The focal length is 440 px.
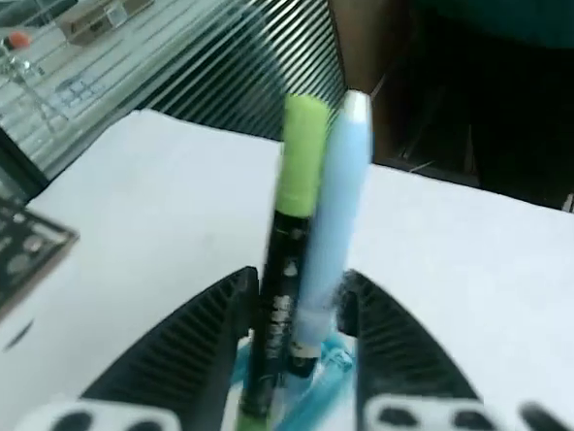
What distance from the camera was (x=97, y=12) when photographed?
29.02 inches

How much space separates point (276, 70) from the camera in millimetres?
1108

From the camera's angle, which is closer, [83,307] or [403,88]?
[83,307]

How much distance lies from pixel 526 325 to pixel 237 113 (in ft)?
2.680

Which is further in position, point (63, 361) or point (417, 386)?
point (63, 361)

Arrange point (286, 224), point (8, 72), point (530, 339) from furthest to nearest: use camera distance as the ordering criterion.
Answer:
point (8, 72) → point (530, 339) → point (286, 224)

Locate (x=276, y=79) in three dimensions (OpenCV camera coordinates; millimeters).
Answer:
(-26, -347, 1116)

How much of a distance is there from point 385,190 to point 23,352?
1.329ft

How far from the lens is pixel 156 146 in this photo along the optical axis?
0.620 m

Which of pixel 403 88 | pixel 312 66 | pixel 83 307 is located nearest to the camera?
pixel 83 307

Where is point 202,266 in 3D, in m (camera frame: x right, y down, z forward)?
(-0.090, 0.054, 0.463)

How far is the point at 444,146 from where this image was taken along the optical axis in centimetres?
168.6

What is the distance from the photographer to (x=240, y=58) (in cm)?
99.9

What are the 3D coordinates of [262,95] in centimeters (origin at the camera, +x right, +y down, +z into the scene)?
(-6.1, -29.8, 109.1)

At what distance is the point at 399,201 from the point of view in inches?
18.22

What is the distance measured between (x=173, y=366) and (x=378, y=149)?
5.392 feet

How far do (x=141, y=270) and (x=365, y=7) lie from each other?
3.847ft

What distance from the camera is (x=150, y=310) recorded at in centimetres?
44.0

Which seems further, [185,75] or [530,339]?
[185,75]

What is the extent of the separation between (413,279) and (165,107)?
624 millimetres

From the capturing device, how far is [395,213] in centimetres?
45.4

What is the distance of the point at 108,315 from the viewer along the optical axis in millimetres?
446

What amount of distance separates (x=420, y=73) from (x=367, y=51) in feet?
1.571
